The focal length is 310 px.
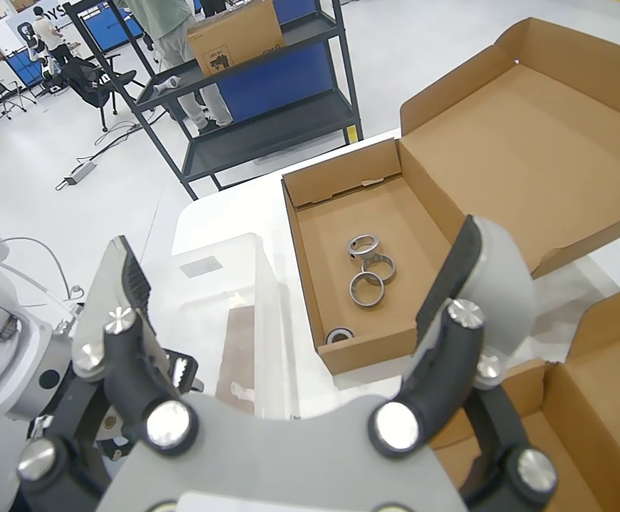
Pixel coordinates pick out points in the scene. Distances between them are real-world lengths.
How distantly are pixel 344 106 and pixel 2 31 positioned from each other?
22.969 ft

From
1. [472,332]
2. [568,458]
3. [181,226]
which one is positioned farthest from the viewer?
[181,226]

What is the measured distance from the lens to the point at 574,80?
1.235ft

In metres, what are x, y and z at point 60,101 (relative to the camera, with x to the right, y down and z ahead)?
(-4.037, -2.481, 4.287)

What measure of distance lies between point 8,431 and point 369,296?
0.557 metres

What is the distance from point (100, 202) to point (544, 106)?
2724 millimetres

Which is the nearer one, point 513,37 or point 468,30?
point 513,37

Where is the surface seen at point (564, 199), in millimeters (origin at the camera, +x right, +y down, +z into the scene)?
(270, -60, 334)

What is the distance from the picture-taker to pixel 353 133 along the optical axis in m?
1.702

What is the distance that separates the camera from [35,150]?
333.4cm

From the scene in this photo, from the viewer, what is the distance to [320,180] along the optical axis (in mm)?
544

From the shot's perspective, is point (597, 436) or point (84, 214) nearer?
point (597, 436)

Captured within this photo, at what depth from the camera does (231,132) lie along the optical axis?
1.489 meters

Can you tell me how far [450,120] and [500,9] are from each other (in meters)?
3.191

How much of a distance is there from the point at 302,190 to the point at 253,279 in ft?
0.596

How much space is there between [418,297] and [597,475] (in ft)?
0.707

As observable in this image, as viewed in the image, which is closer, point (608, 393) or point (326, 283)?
point (608, 393)

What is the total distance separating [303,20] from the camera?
3.864ft

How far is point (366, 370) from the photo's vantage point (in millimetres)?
380

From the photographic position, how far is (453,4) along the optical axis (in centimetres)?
289.3

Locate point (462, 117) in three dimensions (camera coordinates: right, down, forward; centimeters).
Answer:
(23.6, -21.1, 46.3)

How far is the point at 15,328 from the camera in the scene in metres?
0.226

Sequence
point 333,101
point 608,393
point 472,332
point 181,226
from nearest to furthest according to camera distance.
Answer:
point 472,332 → point 608,393 → point 181,226 → point 333,101
